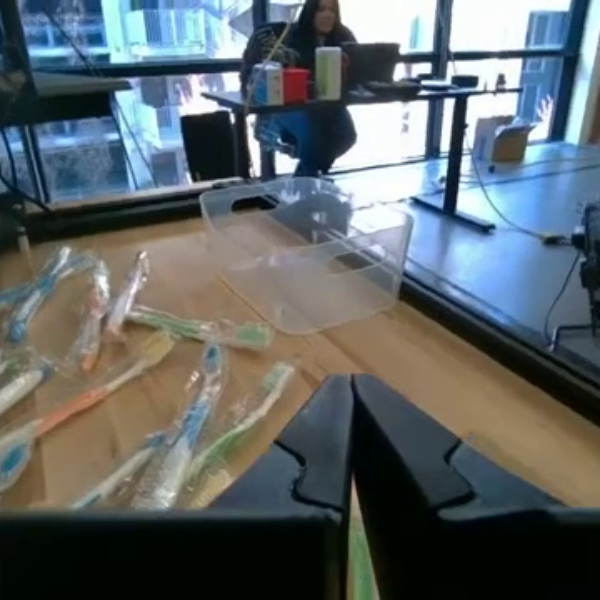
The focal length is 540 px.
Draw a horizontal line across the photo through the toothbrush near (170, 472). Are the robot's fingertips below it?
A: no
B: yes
A

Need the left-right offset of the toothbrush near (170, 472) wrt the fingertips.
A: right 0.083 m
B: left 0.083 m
B

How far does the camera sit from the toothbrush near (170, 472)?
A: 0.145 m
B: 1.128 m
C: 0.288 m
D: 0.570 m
C

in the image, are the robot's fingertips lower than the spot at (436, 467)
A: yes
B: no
B

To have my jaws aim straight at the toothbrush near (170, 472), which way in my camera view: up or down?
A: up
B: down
B

